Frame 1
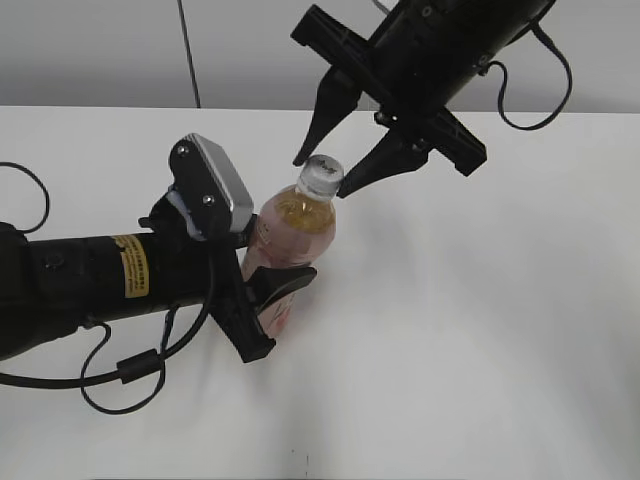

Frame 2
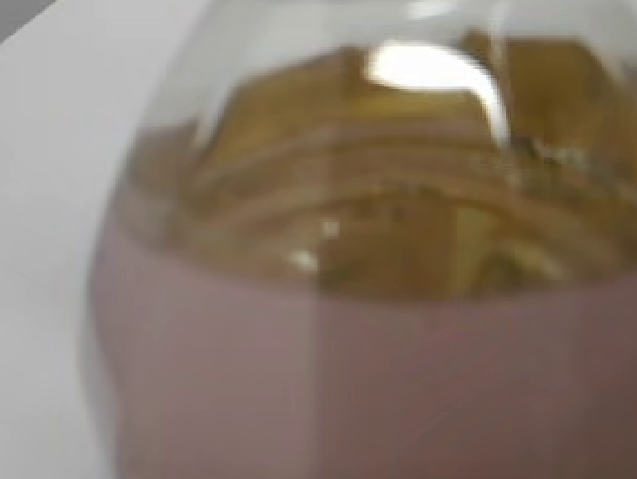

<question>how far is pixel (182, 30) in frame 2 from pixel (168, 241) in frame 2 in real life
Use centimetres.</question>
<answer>~17.5cm</answer>
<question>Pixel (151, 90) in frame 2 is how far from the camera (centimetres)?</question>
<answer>~45.4cm</answer>
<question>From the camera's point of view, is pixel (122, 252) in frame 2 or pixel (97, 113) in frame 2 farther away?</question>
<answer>pixel (97, 113) in frame 2</answer>
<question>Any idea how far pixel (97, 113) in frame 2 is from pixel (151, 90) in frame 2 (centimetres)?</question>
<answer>~2.9cm</answer>
